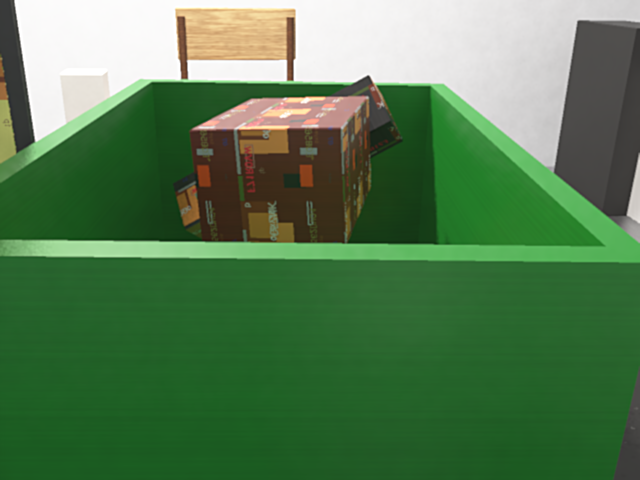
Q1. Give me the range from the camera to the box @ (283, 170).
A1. 35.3 centimetres

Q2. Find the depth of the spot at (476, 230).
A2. 39.8 centimetres

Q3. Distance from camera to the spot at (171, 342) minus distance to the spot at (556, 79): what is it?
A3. -322.9 centimetres

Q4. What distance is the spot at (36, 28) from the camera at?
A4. 292.6 centimetres

